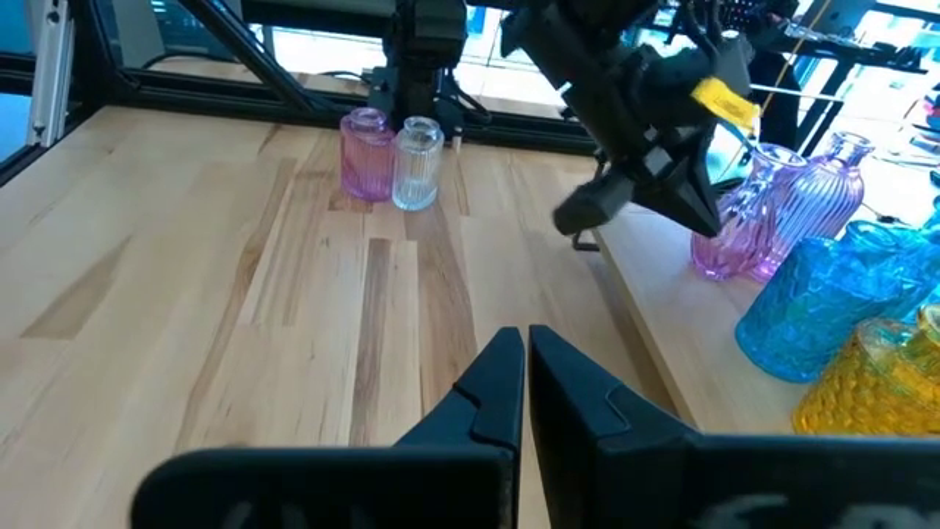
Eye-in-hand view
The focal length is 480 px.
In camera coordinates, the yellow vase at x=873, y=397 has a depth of 254 mm.
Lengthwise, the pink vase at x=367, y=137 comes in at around 91 mm.
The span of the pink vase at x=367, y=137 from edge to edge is 54 mm.
